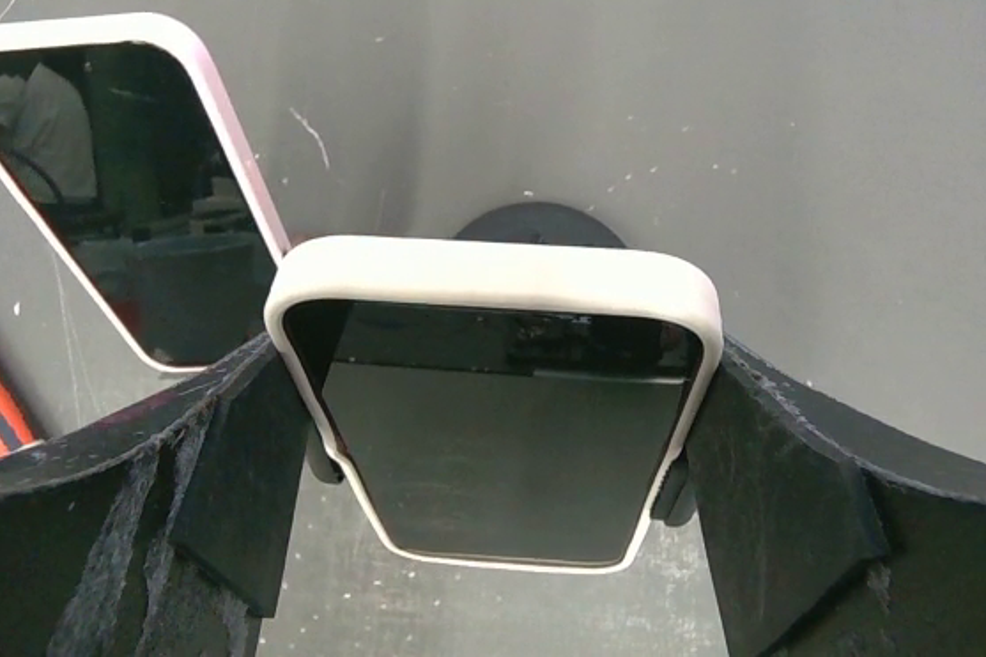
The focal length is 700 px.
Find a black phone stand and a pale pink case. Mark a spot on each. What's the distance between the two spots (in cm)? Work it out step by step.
Black phone stand: pixel (540, 231), depth ≈ 35.3 cm
Pale pink case: pixel (494, 418), depth ≈ 13.5 cm
Difference in the image plane ≈ 4.2 cm
Depth difference = 35.3 - 13.5 = 21.8 cm
Total distance = √(difference in the image plane² + depth difference²) = √(4.2² + 21.8²) = 22.2 cm
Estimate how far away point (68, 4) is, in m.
0.391
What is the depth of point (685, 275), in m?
0.110
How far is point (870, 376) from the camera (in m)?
0.352
